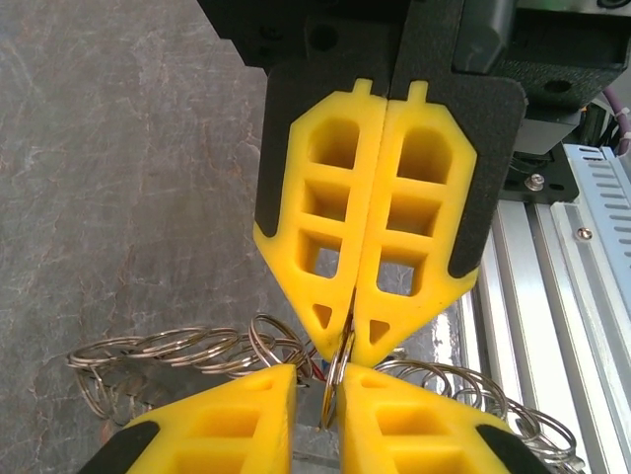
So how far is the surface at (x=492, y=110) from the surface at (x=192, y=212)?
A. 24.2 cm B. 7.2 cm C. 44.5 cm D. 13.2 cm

A

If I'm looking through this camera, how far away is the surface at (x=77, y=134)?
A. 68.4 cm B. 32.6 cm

B

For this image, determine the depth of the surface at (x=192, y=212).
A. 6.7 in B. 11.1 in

B

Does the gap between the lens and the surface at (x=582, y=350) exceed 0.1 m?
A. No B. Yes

B

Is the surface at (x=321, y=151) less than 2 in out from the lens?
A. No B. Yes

A

